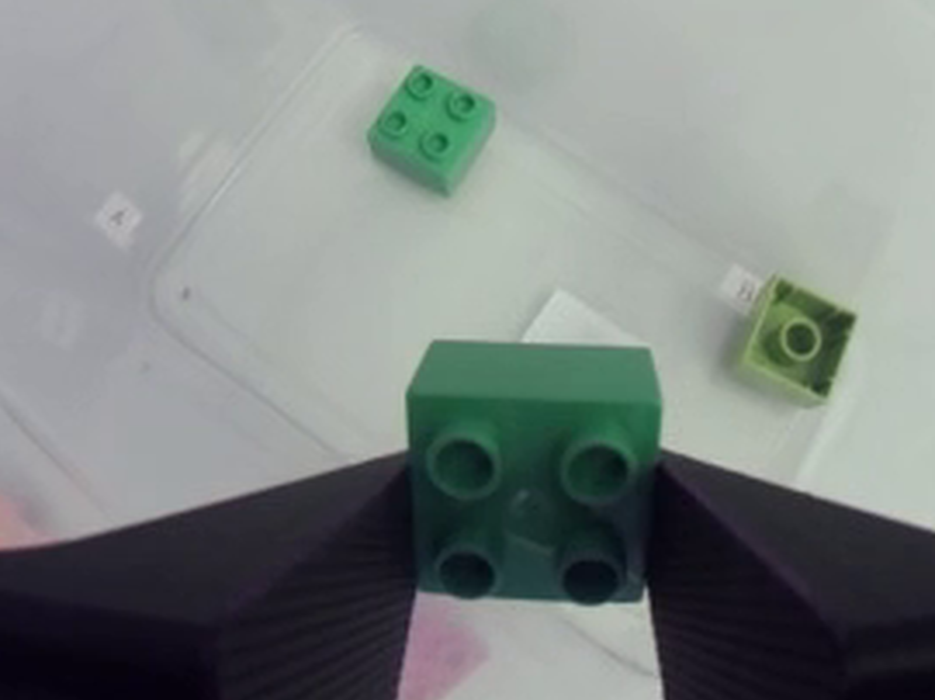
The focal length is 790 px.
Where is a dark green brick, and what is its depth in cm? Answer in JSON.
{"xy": [541, 473], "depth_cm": 9.2}
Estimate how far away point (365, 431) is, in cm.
24.9
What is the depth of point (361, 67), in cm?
29.3
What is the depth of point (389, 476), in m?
0.09
